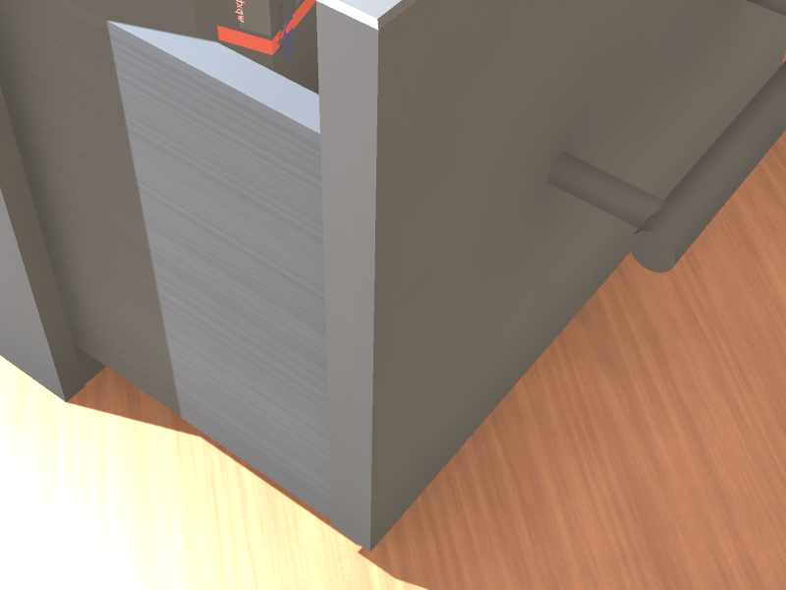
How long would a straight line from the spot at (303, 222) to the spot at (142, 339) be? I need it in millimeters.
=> Around 96 millimetres
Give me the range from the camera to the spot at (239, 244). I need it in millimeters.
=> Around 248 millimetres
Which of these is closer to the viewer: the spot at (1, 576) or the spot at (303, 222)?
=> The spot at (303, 222)
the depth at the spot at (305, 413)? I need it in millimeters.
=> Around 276 millimetres
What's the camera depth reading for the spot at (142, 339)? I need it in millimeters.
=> Around 308 millimetres
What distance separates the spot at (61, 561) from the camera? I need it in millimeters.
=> Around 302 millimetres
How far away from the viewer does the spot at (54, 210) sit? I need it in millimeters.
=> Around 293 millimetres
